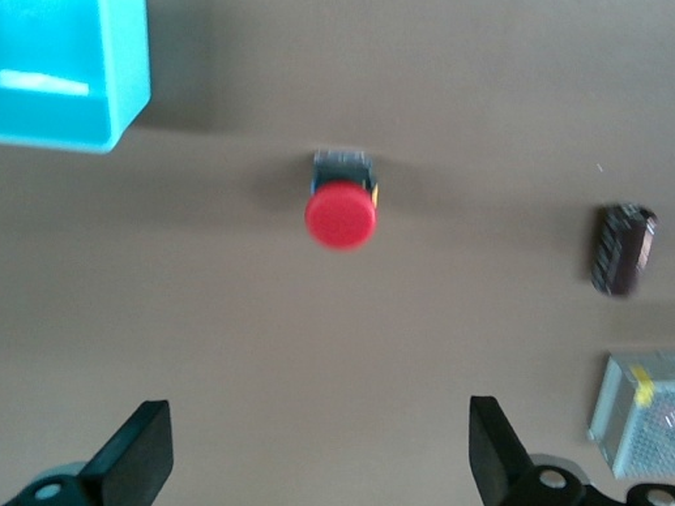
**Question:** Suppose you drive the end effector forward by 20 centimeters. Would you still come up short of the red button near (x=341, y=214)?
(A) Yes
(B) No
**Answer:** B

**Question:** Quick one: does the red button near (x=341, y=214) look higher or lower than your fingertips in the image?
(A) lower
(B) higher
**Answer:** B

